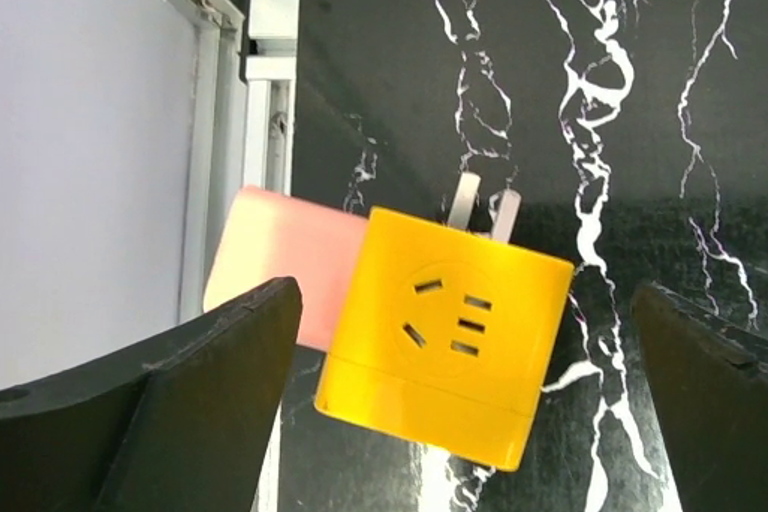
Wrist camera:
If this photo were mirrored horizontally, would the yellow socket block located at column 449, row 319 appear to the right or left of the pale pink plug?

left

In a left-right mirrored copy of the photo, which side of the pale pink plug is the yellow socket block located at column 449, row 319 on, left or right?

left

